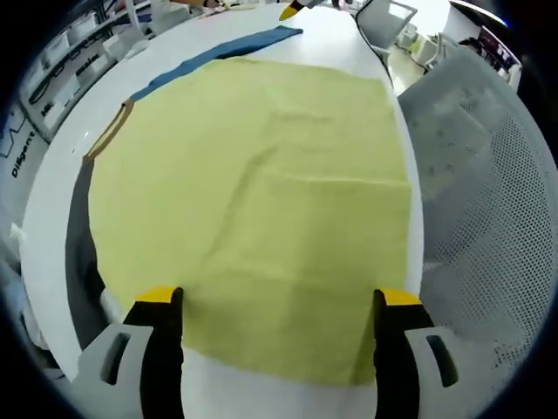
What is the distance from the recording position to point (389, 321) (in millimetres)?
66

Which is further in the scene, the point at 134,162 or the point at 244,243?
the point at 134,162

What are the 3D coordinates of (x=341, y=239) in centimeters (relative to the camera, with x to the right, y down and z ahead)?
(4.2, 2.2, 12.8)

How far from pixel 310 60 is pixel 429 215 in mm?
286

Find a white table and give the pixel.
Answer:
(52, 188)

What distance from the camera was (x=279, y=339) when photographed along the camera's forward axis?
0.332ft

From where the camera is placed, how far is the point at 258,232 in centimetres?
12.8

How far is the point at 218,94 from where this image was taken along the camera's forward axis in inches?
7.43

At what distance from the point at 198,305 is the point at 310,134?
0.559ft

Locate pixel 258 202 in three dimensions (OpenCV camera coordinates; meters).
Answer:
(-0.018, -0.005, 0.137)

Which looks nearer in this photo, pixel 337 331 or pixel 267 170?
pixel 337 331

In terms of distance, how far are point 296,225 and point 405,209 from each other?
0.329 ft

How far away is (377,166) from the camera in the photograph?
15.2 cm

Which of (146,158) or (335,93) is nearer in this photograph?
(146,158)

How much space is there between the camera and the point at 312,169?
5.83 inches

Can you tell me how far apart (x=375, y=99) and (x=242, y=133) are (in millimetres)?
183

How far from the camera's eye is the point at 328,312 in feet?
0.357

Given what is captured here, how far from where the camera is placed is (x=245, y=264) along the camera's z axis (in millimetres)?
120
